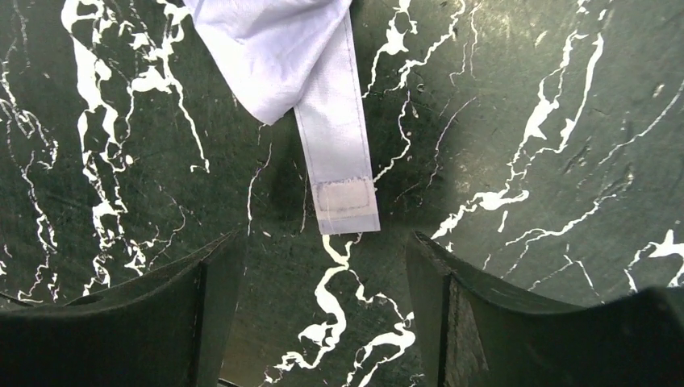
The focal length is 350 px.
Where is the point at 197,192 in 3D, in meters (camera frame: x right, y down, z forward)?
(-0.075, -0.002, 0.180)

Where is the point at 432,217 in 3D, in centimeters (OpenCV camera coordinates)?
(4.3, 1.0, 16.6)

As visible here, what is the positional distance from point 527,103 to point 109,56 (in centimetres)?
18.1

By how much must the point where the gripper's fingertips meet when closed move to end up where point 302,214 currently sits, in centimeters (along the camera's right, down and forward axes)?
(-1.2, -0.9, 2.7)

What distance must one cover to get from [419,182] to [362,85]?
1.96 inches

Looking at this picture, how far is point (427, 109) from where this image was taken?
0.475ft

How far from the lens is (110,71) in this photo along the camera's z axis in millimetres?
159

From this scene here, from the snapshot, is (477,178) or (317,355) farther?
(317,355)

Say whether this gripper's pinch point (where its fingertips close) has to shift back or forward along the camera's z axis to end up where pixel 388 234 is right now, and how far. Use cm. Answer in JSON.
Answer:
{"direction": "forward", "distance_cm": 2.4}

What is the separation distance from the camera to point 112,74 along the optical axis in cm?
15.9

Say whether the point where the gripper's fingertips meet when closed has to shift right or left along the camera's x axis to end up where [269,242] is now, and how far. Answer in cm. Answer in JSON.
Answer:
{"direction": "left", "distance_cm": 3.2}

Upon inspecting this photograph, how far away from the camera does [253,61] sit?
138 mm

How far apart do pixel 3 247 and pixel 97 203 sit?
0.088m

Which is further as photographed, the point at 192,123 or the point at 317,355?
the point at 317,355

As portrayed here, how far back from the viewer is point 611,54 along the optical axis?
0.126 meters

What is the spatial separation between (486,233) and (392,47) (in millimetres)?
95

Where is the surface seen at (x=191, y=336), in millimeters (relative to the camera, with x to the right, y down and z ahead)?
(-40, 37, 92)

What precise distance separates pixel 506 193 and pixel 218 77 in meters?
0.136

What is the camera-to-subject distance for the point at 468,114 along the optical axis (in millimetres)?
143

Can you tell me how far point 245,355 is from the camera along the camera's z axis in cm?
23.1

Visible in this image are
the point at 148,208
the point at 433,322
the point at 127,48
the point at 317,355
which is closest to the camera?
the point at 433,322

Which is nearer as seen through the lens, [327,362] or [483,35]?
[483,35]

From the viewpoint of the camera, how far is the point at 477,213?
162 millimetres

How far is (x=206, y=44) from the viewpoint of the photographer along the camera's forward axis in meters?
0.142

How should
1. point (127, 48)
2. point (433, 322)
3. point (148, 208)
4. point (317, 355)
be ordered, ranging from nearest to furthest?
point (433, 322) < point (127, 48) < point (148, 208) < point (317, 355)

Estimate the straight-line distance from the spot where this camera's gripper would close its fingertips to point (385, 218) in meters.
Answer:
0.036

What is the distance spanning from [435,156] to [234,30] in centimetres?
9.7
